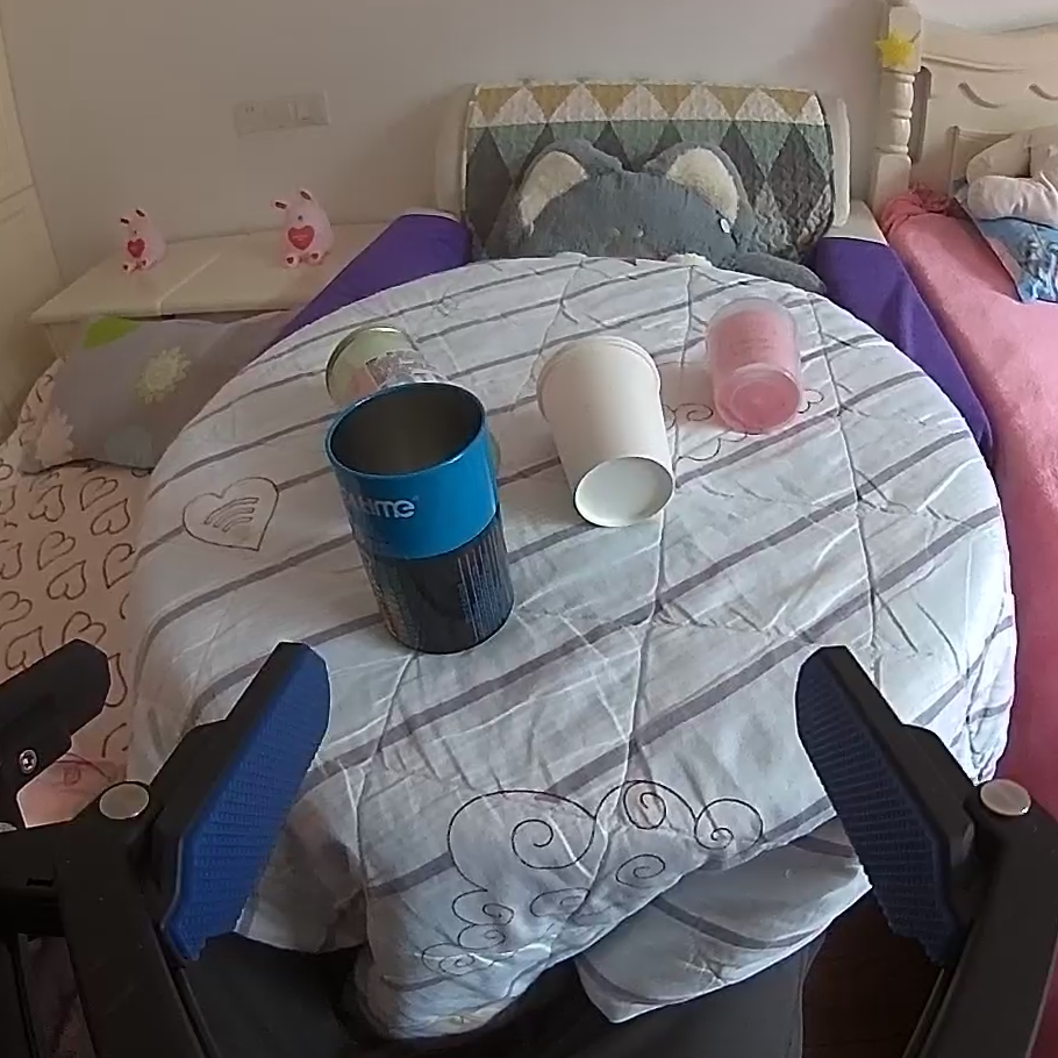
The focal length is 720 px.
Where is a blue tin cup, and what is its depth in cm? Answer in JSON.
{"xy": [430, 517], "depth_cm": 27.1}
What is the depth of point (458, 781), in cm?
27.0
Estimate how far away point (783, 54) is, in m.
1.175
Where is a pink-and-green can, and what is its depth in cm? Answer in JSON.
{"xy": [373, 359], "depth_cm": 41.4}
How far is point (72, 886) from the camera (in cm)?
5.6
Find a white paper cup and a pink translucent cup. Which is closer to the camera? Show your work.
White paper cup: at (606, 429), depth ≈ 37.0 cm
Pink translucent cup: at (755, 363), depth ≈ 41.7 cm
Compare the depths: 37.0 < 41.7
Answer: white paper cup
